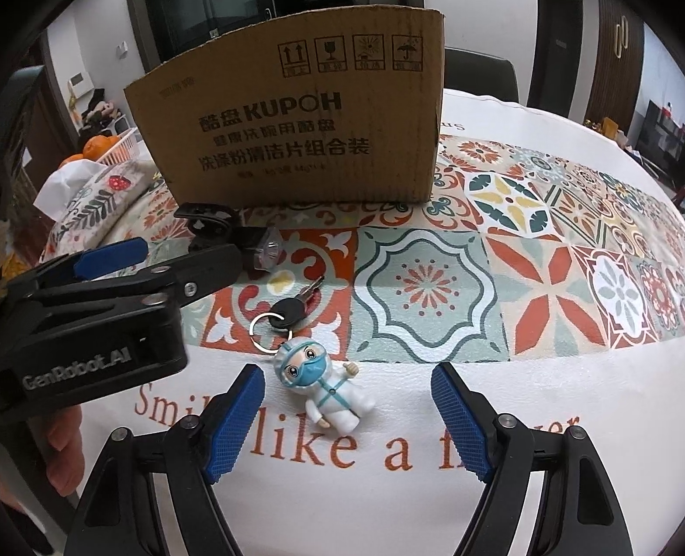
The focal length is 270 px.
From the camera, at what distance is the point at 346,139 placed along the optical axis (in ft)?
0.534

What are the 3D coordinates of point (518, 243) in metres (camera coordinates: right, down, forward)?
(0.132, -0.028, 0.171)

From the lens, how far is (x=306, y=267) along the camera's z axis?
0.574 feet

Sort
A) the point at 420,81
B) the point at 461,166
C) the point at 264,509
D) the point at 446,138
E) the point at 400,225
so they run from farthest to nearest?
the point at 446,138
the point at 461,166
the point at 400,225
the point at 420,81
the point at 264,509

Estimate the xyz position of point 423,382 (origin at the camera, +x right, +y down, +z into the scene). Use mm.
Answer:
(40, 52, 122)

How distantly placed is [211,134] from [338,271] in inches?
5.47

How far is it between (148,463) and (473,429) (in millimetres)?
105

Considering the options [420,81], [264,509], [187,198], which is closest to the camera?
[264,509]

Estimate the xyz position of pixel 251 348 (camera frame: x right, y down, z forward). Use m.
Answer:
(-0.052, 0.039, 0.143)

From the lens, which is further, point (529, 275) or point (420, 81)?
point (529, 275)

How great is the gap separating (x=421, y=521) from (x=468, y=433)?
0.059 m

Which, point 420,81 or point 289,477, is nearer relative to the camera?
point 289,477

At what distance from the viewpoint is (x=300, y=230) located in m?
0.197

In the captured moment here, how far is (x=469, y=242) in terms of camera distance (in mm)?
174

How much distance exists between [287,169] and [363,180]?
0.188 ft

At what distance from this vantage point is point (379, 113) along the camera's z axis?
144 millimetres

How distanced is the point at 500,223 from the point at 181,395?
25.5cm

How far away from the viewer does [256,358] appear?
0.457ft

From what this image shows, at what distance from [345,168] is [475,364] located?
0.152 meters

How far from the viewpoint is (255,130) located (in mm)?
159

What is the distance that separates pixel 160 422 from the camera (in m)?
0.117

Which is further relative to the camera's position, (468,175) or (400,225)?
(468,175)

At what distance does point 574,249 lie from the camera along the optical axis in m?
0.163
